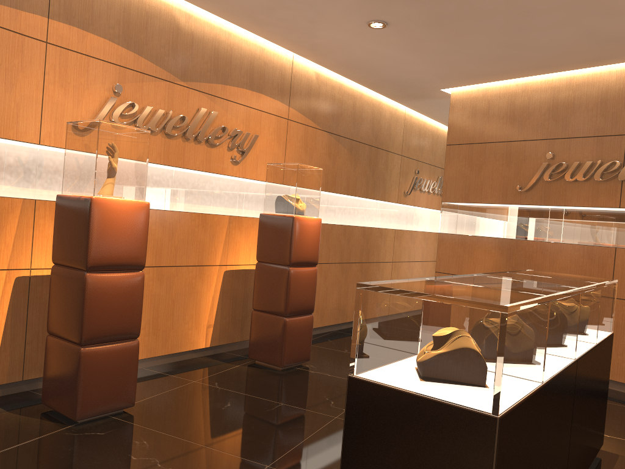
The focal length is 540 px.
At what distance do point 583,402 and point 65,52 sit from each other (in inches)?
166

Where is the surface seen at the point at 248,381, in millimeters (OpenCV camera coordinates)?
(-570, 1300, 4794)

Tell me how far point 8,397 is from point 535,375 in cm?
361

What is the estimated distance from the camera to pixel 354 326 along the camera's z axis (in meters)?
2.17

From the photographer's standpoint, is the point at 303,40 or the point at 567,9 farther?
the point at 303,40

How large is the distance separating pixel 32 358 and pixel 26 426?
0.72m

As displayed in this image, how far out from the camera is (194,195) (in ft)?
17.0

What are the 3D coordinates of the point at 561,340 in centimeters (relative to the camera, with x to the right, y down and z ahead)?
(115, 49, 250)

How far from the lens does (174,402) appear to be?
411 cm

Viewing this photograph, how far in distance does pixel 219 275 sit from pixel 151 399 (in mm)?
1649

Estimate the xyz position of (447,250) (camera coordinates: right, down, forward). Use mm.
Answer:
(1739, 209, 6995)

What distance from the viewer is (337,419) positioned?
4032 millimetres

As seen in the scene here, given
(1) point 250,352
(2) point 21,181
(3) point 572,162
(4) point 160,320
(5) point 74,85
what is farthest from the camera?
(3) point 572,162

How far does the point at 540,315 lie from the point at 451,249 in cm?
488

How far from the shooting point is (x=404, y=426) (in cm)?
201

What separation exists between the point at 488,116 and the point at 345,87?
1843 millimetres

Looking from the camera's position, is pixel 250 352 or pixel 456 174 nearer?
pixel 250 352

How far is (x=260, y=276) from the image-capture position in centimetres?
537

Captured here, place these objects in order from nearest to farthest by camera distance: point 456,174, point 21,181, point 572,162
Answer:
point 21,181 < point 572,162 < point 456,174

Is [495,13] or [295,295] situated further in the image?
[295,295]

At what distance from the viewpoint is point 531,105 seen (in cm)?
625

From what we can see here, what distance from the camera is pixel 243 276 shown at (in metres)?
5.80

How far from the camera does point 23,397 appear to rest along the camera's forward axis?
13.0 feet
